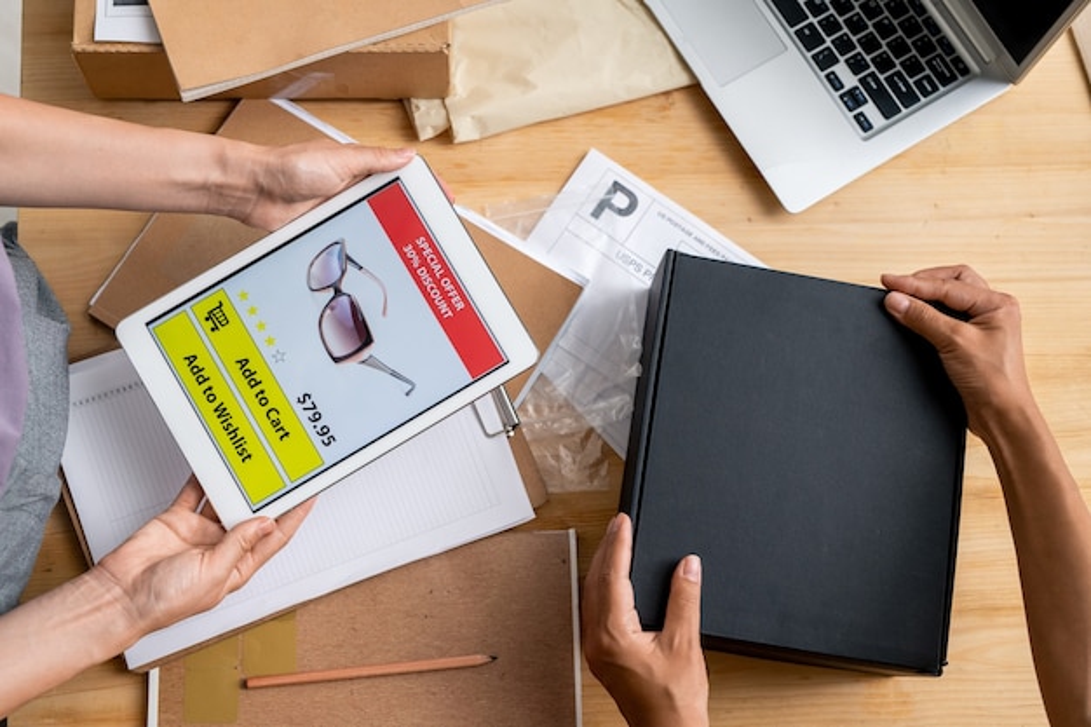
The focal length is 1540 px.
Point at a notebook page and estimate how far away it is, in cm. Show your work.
Position in the image: (332, 536)
Endpoints: (67, 476), (527, 518)
Size in the image = √((527 - 67)² + (518 - 476)²) = 462 px
True size ≈ 33.1 cm
Distance = focal length × true size / size in the image = 1540 × 33.1 / 462 = 110.3 cm
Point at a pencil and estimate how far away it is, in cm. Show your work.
Position in the image: (370, 670)
Endpoints: (246, 684), (495, 658)
Size in the image = √((495 - 246)² + (684 - 658)²) = 250 px
True size ≈ 17.8 cm
Distance = focal length × true size / size in the image = 1540 × 17.8 / 250 = 109.6 cm
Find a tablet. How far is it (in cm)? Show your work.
Position in the image: (326, 342)
Endpoints: (169, 426), (483, 262)
Size in the image = √((483 - 169)² + (426 - 262)²) = 354 px
True size ≈ 23.8 cm
Distance = focal length × true size / size in the image = 1540 × 23.8 / 354 = 103.5 cm
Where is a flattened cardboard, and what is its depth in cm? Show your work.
Position in the image: (225, 237)
Endpoints: (149, 224), (563, 321)
Size in the image = √((563 - 149)² + (321 - 224)²) = 425 px
True size ≈ 31.2 cm
Distance = focal length × true size / size in the image = 1540 × 31.2 / 425 = 113.1 cm
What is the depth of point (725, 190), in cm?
118.0
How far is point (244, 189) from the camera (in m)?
1.077
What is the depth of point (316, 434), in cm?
103.7
